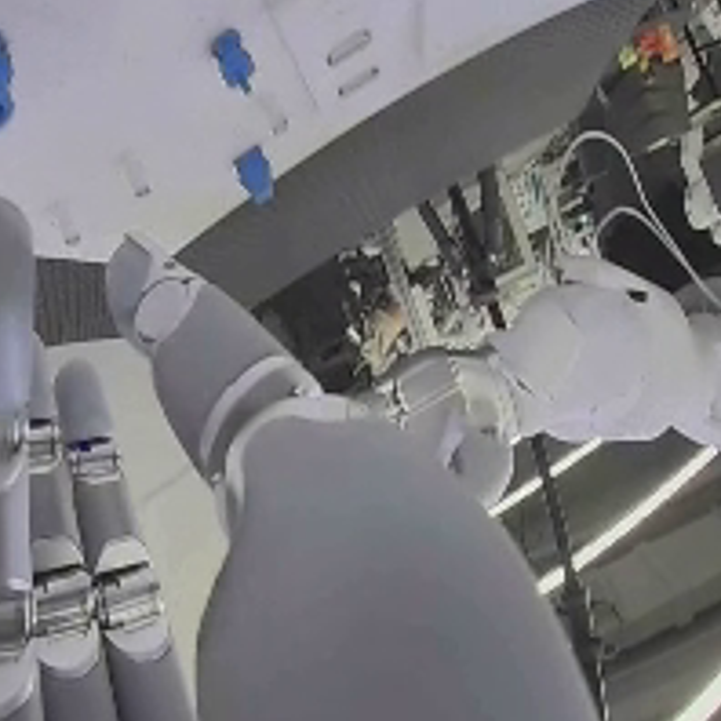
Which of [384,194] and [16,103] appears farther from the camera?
[384,194]

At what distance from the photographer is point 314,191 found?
17.89 inches

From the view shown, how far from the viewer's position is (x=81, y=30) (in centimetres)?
13.8

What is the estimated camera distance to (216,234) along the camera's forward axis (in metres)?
0.409

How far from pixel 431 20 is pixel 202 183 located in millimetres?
159

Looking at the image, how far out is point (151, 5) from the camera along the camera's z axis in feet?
0.494

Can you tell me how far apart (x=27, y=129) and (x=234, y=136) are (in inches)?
5.17

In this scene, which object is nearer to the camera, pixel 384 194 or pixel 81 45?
pixel 81 45

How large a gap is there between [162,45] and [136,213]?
12.9 cm

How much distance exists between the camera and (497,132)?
57.5 cm

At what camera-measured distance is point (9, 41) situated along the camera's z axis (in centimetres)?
11.9

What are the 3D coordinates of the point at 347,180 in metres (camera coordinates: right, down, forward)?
(-0.008, -0.137, 0.472)

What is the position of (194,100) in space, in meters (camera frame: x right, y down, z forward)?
(-0.072, -0.102, 0.219)

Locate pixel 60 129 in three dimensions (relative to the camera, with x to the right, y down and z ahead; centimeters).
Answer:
(-11.5, -8.2, 17.1)

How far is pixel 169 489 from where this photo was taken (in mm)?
1389

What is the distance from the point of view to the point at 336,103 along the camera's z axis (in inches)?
11.56

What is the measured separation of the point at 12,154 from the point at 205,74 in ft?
0.291

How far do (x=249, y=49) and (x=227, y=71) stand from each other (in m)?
0.024

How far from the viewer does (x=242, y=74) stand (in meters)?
0.195

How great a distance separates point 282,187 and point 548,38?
0.793 feet
